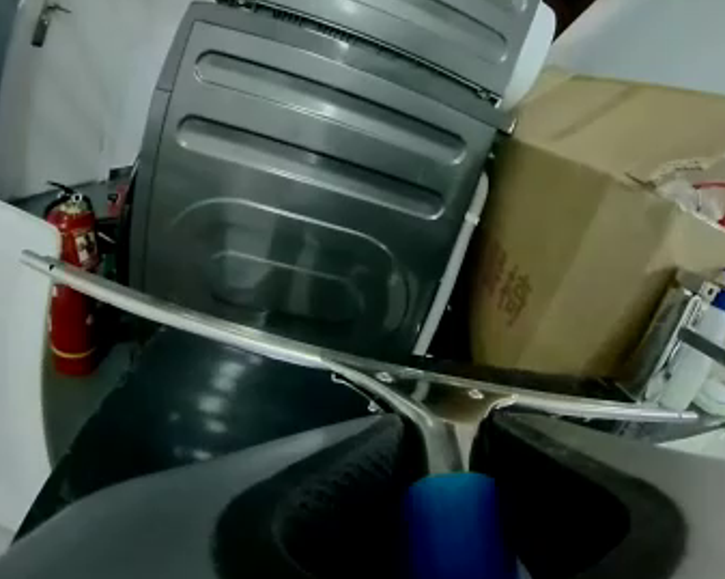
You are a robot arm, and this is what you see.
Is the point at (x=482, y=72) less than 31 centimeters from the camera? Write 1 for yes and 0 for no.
0
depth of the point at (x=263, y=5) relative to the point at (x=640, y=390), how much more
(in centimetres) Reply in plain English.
Measured from the camera, the point at (x=263, y=5) sits behind the point at (x=640, y=390) by 7.4 centimeters.
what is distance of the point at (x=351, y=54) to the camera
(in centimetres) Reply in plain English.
The distance between the camera and the point at (x=351, y=54) comes out to 39.8 centimeters.
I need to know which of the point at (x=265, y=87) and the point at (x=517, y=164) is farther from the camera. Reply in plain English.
Of the point at (x=265, y=87) and the point at (x=517, y=164), the one farther from the camera is the point at (x=517, y=164).
